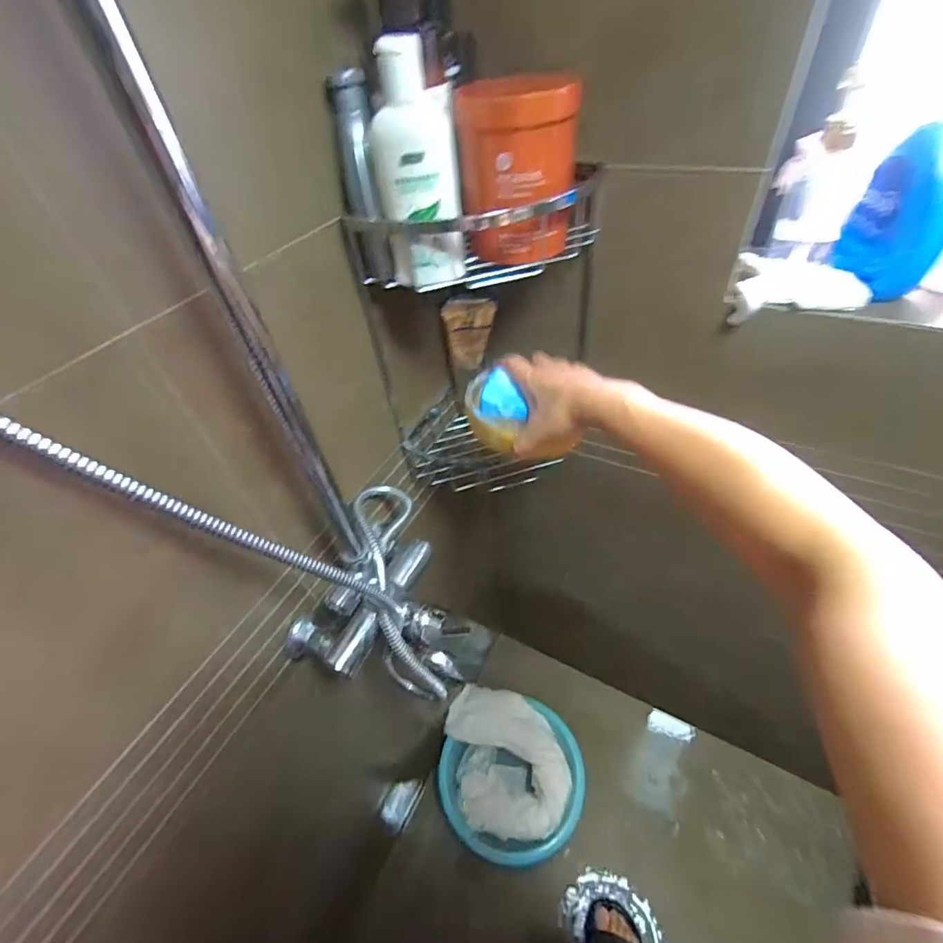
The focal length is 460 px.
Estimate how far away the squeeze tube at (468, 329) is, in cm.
67.5
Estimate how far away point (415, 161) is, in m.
0.382
